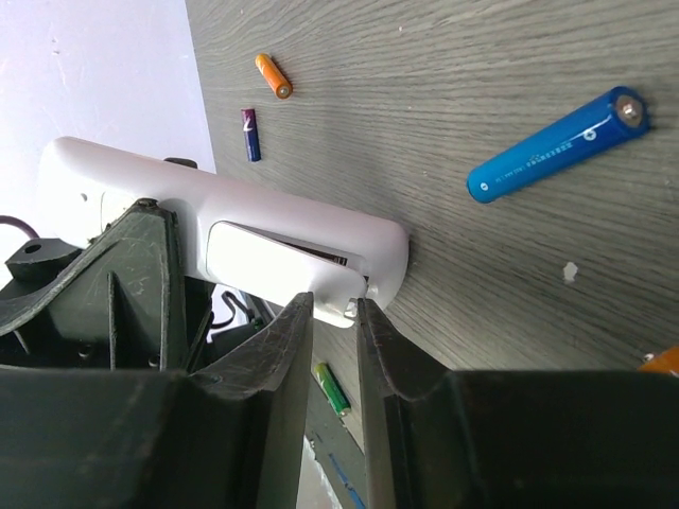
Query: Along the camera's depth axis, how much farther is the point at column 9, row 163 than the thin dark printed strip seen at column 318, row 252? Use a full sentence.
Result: The point at column 9, row 163 is more remote from the camera than the thin dark printed strip seen at column 318, row 252 by 16.4 inches.
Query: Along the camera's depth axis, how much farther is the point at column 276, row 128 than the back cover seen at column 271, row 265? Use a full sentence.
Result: The point at column 276, row 128 is more remote from the camera than the back cover seen at column 271, row 265 by 5.6 inches.
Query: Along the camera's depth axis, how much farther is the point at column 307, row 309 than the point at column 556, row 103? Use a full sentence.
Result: The point at column 307, row 309 is more remote from the camera than the point at column 556, row 103 by 1.4 inches.
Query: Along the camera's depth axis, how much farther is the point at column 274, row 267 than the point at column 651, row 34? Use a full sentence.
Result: The point at column 274, row 267 is more remote from the camera than the point at column 651, row 34 by 2.9 inches.
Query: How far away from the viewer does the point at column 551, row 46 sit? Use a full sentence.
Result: The point at column 551, row 46 appears at a camera distance of 3.6 inches.
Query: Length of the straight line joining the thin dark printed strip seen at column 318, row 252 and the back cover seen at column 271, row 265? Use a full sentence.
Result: Going straight from the thin dark printed strip seen at column 318, row 252 to the back cover seen at column 271, row 265 covers 0.7 inches.
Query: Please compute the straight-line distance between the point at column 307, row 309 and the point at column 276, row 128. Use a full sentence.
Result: distance from the point at column 307, row 309 to the point at column 276, row 128 is roughly 7.7 inches
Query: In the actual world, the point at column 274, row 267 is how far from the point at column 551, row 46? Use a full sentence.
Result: A straight line from the point at column 274, row 267 to the point at column 551, row 46 would be 4.1 inches long.
